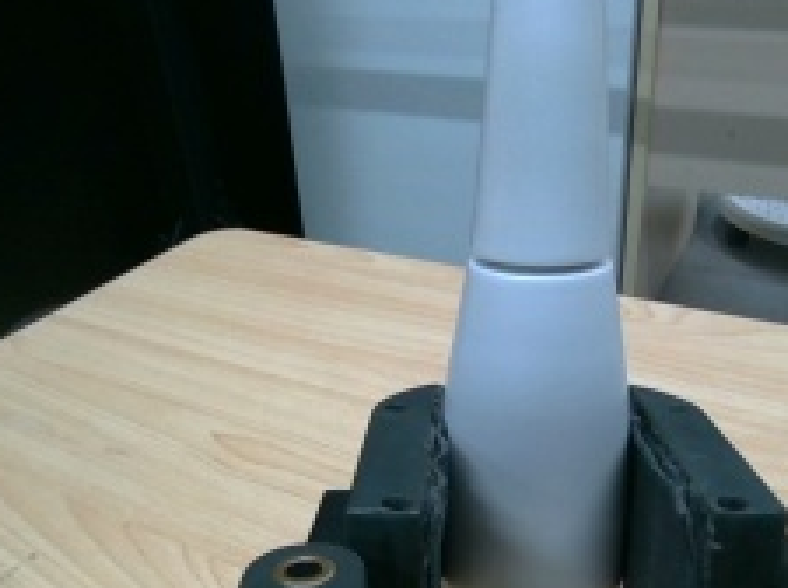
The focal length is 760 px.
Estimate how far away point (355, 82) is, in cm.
144.1
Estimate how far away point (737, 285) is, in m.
1.74
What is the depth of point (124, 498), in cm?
28.3
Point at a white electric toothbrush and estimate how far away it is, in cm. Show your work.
Pixel: (534, 386)
Edges: (446, 402), (625, 402)
Size in pixels = 625 - 446 = 179 px
Real size: about 2.1 cm
Distance = focal length * real size / size in pixels = 760 * 2.1 / 179 = 8.9 cm
